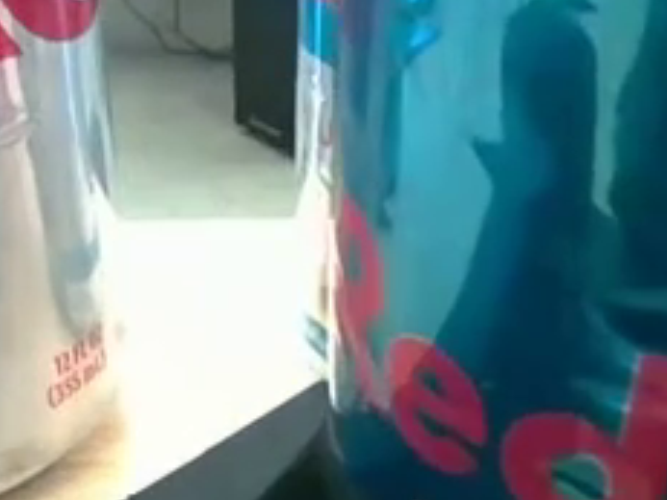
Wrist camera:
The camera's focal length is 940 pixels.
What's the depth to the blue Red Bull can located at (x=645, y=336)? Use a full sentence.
The distance from the camera to the blue Red Bull can located at (x=645, y=336) is 5.4 centimetres.
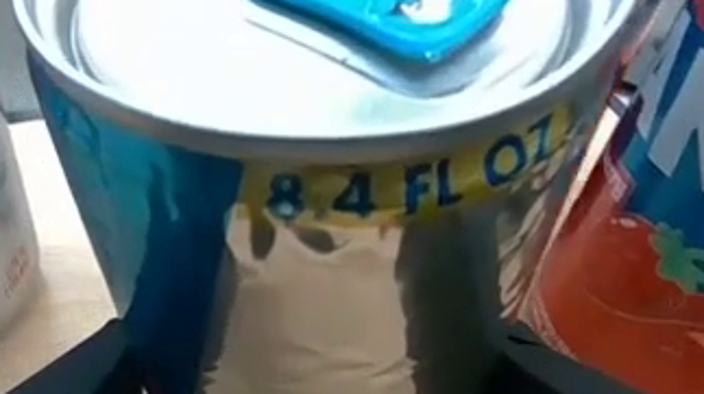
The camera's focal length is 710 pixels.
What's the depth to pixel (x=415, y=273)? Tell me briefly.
The distance from the camera to pixel (x=415, y=273) is 6.6 centimetres.
